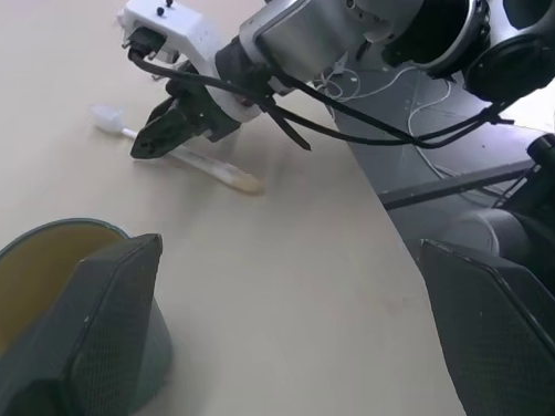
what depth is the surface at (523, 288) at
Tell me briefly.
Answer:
It's 7.2 centimetres away.
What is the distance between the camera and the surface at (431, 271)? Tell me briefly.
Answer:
9.9 centimetres, roughly.
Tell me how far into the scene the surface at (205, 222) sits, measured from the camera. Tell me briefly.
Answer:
Roughly 35.4 centimetres from the viewpoint.
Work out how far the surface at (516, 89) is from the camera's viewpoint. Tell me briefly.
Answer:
I'd say 33.7 centimetres.
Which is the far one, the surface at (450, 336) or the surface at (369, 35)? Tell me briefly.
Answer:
The surface at (369, 35), it's more distant.
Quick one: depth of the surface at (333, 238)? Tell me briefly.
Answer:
That's 33.7 centimetres.
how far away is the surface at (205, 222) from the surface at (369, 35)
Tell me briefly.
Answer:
They're about 18.8 centimetres apart.
